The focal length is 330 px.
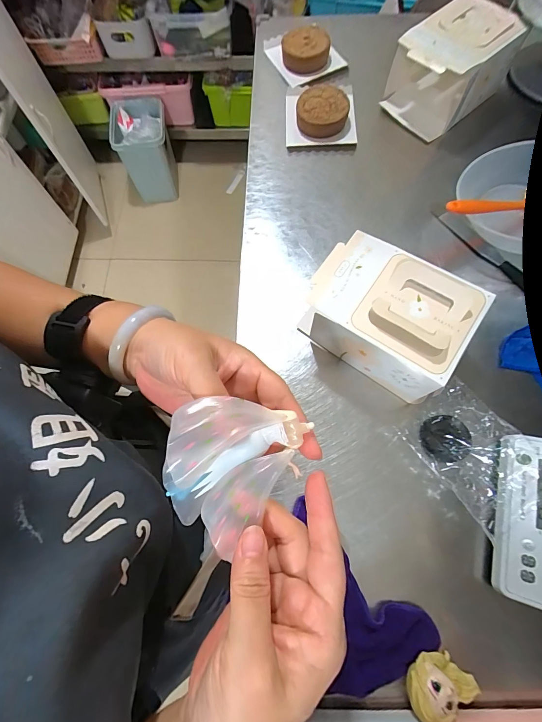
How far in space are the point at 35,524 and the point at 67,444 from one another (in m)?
0.039

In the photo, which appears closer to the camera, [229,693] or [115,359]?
[229,693]

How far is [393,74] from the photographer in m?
0.664

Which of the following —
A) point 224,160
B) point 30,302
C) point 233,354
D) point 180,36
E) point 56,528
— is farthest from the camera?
point 224,160

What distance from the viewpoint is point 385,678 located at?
378 millimetres

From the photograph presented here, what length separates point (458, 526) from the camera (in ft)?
1.460

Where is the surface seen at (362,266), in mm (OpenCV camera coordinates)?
(116, -122, 435)

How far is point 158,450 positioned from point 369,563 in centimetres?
30.7

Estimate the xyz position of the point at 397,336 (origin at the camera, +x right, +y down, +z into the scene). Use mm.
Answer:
(149, -29, 401)

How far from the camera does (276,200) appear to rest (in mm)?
601

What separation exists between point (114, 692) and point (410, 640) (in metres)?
0.372

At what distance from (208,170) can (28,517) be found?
6.462 ft

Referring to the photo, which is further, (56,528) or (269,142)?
(269,142)

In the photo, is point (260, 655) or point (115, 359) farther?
point (115, 359)

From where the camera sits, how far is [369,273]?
432 millimetres

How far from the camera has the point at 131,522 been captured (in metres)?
0.188

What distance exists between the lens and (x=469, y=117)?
68.1 cm

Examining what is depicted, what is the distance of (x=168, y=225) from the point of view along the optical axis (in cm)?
165.3

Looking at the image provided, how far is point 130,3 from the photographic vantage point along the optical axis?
4.254 ft

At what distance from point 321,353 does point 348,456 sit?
15.4 centimetres

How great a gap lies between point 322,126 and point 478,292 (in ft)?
1.502

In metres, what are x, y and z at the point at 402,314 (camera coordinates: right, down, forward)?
(0.158, -0.056, 0.409)

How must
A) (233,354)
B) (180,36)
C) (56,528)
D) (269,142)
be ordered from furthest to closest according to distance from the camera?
(180,36), (269,142), (233,354), (56,528)
